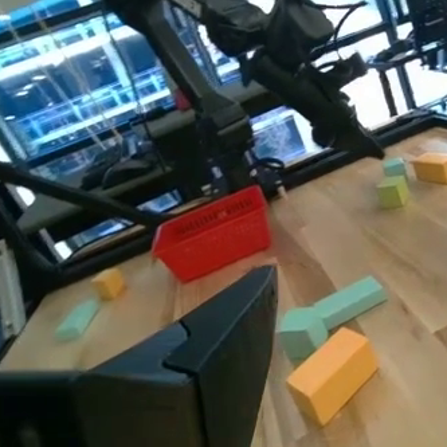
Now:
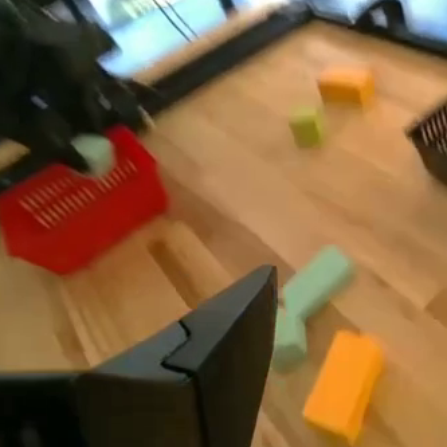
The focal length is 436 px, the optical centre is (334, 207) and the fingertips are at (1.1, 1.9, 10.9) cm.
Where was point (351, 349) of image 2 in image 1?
[344, 340]
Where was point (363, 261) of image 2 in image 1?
[396, 292]
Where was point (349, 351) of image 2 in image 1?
[343, 341]
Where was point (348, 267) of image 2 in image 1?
[379, 293]
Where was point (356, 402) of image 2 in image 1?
[330, 377]
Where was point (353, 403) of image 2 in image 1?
[327, 376]
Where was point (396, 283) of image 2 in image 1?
[417, 311]
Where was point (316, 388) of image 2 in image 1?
[303, 365]
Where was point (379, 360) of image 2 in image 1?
[370, 357]
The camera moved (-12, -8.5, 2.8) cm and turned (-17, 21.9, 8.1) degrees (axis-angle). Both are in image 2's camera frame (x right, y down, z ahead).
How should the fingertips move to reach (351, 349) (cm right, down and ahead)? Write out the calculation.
In image 1: (344, 340)
Lens distortion: small
With the camera's turn undone = (344, 340) rotated by (17, -21.9, -8.1) degrees = (183, 219)
Shift in x = 183 - 351 = -168 px
Pixels from centre = 183 - 334 = -151 px
Depth = (focal length * move right - pixels from centre * move ahead) / shift = (436 * (-12) - (-151) * 2.8) / (-168) = (-5232 - (-422.8)) / (-168) = -4809.2 / (-168) = 28.6 cm
Right of the camera = (x - centre x) * depth / focal length = (351 - 334) * 28.6 / 436 = 1.1 cm
Down from the camera = (y - centre y) * depth / focal length = (349 - 207) * 28.6 / 436 = 9.3 cm
Offset = (right, down, depth) - fingertips = (1.1, 9.3, 28.6) - (1.1, 1.9, 10.9) = (0.0, 7.4, 17.7) cm
Between the fingers? no
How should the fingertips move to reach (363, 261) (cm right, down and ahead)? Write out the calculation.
In image 1: (396, 292)
Lens distortion: small
With the camera's turn undone = (396, 292) rotated by (17, -21.9, -8.1) degrees = (229, 163)
Shift in x = 229 - 363 = -134 px
Pixels from centre = 229 - 334 = -105 px
Depth = (focal length * move right - pixels from centre * move ahead) / shift = (436 * (-12) - (-105) * 2.8) / (-134) = (-5232 - (-294)) / (-134) = -4938 / (-134) = 36.9 cm
Right of the camera = (x - centre x) * depth / focal length = (363 - 334) * 36.9 / 436 = 2.5 cm
Down from the camera = (y - centre y) * depth / focal length = (261 - 207) * 36.9 / 436 = 4.6 cm
Offset = (right, down, depth) - fingertips = (2.5, 4.6, 36.9) - (1.1, 1.9, 10.9) = (1.4, 2.7, 26.0) cm
Between the fingers? no
